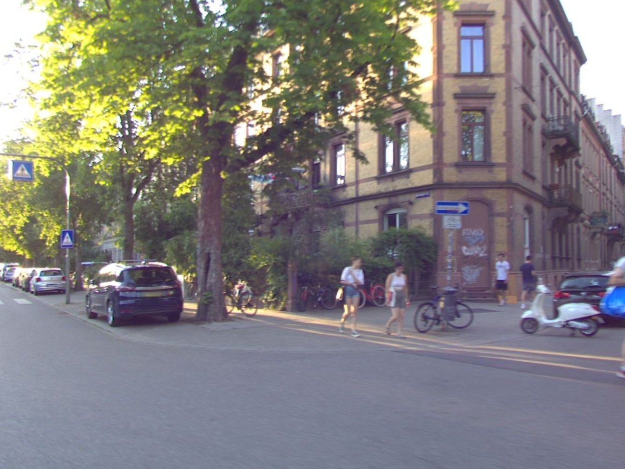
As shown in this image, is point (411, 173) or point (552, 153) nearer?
point (411, 173)

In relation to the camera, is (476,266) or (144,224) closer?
(476,266)

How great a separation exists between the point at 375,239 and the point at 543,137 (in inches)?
477

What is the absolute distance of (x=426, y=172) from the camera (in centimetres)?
2065

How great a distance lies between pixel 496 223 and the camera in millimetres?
19991

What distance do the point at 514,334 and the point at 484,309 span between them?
18.6 feet

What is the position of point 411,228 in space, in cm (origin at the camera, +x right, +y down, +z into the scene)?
(412, -24, 2102)

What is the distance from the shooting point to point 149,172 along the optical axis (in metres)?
21.0

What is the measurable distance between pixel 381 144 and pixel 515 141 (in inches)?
226

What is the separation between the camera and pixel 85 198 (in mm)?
30405

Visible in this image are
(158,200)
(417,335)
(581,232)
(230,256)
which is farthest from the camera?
(581,232)

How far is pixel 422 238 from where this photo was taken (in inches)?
774

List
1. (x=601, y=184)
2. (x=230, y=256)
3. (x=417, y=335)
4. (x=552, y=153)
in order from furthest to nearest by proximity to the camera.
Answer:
(x=601, y=184)
(x=552, y=153)
(x=230, y=256)
(x=417, y=335)

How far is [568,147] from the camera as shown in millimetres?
28032

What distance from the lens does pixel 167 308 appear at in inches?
532

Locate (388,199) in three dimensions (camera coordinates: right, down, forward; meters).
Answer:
(3.35, -1.51, 22.48)

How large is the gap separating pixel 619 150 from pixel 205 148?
2756 inches

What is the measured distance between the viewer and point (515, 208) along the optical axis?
2033cm

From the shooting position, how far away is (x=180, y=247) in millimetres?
23172

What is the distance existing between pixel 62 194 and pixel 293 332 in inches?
876

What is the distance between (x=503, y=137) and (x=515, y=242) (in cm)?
411

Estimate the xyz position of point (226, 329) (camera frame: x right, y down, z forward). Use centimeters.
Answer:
(-210, 227, 1247)

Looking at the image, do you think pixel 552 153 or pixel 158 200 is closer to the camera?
pixel 158 200
